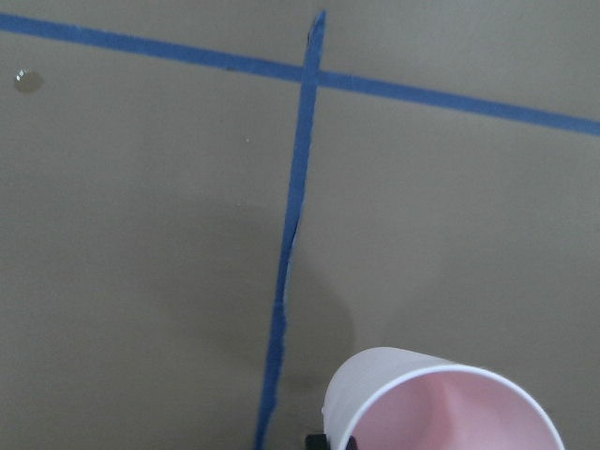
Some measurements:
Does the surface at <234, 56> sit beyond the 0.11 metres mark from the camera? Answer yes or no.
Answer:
Yes.
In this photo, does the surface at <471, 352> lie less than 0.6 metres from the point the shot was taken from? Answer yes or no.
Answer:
Yes.
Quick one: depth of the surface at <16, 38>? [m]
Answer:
0.241 metres.
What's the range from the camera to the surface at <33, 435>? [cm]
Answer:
23.2 centimetres.
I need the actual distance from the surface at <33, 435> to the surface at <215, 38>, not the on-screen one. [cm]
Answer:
24.2 centimetres.
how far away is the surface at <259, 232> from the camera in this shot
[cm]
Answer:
25.4 centimetres.
